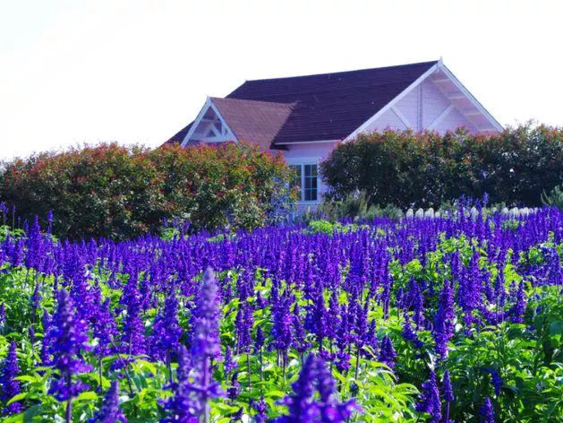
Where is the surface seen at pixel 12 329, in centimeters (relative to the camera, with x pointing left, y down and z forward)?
(233, 102, 730)

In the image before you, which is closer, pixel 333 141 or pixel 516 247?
pixel 516 247

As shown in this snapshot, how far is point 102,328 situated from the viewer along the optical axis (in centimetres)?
501

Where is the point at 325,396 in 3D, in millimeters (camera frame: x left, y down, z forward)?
(-124, 524, 2393)

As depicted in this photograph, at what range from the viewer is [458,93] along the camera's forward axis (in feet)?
116

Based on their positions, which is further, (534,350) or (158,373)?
(534,350)

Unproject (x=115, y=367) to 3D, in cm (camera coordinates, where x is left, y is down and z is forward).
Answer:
(94, 88, 478)

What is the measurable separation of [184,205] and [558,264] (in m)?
13.5

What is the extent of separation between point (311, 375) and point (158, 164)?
59.7 ft

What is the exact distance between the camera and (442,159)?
2665 cm

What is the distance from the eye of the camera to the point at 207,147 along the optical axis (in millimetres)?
21823

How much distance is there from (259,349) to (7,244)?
18.6 ft

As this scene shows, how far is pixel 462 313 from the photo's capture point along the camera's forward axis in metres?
7.38

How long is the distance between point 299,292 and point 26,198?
43.4ft

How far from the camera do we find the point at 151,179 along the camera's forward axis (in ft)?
64.2

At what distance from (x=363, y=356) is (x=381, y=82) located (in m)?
30.6

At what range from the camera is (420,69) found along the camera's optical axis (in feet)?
113

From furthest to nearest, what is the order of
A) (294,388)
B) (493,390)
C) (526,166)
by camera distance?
(526,166) → (493,390) → (294,388)

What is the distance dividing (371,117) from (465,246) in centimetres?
2214

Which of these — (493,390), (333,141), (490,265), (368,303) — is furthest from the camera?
(333,141)

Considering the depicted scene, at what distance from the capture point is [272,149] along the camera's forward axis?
33.9 metres

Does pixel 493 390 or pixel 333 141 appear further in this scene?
pixel 333 141

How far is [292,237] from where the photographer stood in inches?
484
